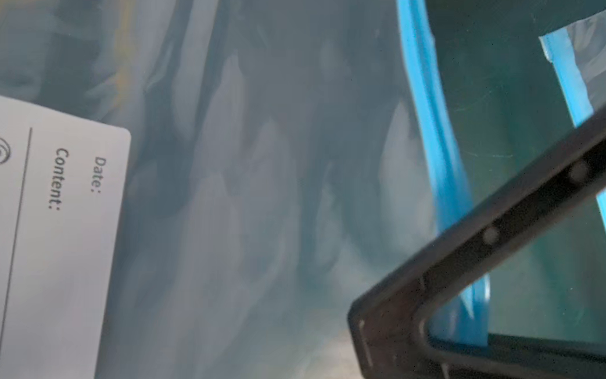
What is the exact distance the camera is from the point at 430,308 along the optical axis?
2.64 inches

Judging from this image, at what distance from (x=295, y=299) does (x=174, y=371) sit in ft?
0.176

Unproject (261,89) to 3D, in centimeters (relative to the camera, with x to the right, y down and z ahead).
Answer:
(-1.5, -3.7, 18.1)

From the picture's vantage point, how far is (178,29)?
178 mm

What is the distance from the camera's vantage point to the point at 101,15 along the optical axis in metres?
0.172

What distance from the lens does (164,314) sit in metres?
0.157

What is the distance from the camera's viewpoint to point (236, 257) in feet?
0.548

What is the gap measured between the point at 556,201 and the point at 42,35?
0.573 ft

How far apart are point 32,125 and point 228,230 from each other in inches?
2.79

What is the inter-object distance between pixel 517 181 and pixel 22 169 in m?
0.161

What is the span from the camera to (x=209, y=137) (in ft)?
0.568

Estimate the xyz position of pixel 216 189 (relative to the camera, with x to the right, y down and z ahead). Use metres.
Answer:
(-0.034, 0.002, 0.170)

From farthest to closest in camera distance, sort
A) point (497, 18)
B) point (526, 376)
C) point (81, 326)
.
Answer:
point (497, 18), point (81, 326), point (526, 376)

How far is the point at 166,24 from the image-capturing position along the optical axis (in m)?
0.177

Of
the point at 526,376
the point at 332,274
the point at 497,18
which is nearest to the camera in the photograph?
the point at 526,376

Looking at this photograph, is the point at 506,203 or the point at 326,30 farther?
the point at 326,30

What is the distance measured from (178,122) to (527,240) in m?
0.143

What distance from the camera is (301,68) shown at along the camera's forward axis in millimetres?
187

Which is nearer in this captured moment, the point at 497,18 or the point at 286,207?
the point at 286,207

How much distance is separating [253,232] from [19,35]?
0.097m

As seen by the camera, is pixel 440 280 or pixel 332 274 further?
pixel 332 274

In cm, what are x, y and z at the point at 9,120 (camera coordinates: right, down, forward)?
(-9.6, -1.9, 15.9)

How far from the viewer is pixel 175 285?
160 millimetres
